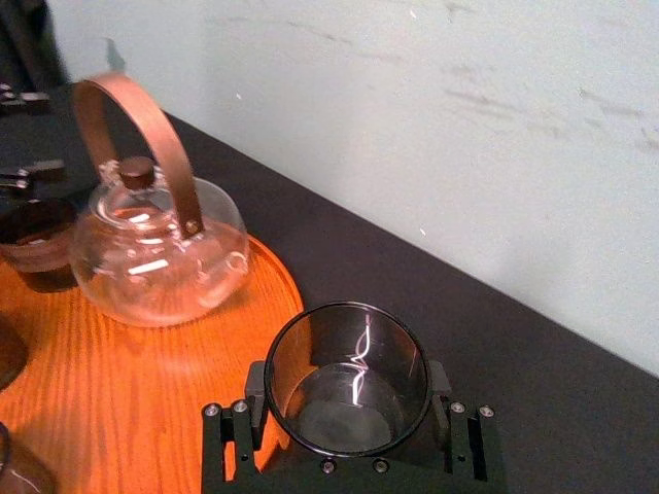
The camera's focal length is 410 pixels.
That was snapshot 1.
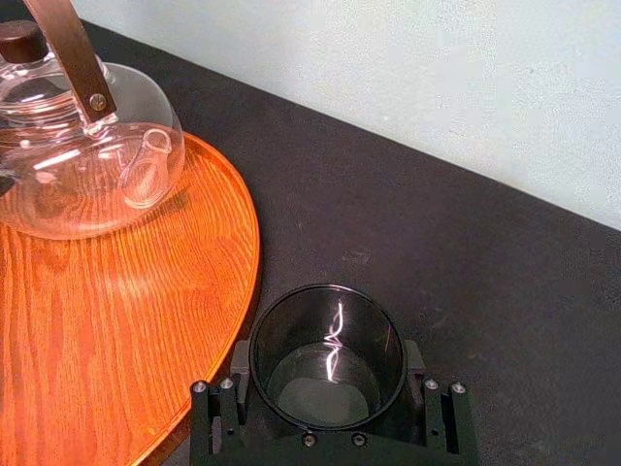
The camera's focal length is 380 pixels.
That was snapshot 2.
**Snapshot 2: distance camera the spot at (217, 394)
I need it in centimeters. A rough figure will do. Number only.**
15

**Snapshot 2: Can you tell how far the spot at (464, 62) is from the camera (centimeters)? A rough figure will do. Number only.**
28

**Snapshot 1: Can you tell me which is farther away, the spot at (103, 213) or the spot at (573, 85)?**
spot at (103, 213)

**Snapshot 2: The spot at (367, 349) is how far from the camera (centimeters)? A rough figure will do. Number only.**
19

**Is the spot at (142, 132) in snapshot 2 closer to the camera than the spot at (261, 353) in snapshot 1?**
yes

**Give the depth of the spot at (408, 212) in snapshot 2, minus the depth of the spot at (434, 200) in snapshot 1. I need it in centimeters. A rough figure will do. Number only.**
-10

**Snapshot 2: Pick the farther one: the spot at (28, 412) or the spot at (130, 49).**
spot at (130, 49)

